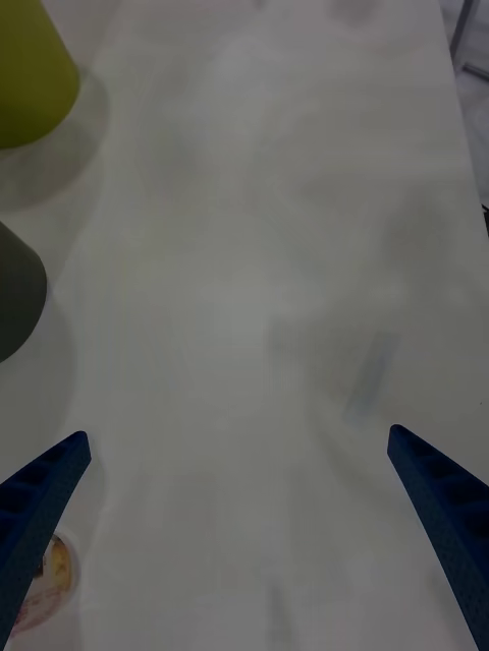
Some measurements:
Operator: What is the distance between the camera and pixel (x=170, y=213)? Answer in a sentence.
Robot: Pixel (x=170, y=213) appears at a camera distance of 41.5 cm.
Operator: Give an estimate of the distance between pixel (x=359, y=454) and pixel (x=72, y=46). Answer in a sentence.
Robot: The real-world distance between pixel (x=359, y=454) and pixel (x=72, y=46) is approximately 61.0 cm.
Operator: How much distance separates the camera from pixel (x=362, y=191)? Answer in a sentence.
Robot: The depth of pixel (x=362, y=191) is 37.5 cm.
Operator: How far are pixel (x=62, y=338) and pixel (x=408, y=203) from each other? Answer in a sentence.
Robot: The straight-line distance between pixel (x=62, y=338) and pixel (x=408, y=203) is 35.5 cm.
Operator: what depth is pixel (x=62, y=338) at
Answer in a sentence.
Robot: Looking through the camera, pixel (x=62, y=338) is about 40.0 cm away.
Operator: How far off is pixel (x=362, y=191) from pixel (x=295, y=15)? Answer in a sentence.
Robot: Pixel (x=295, y=15) and pixel (x=362, y=191) are 25.4 cm apart.
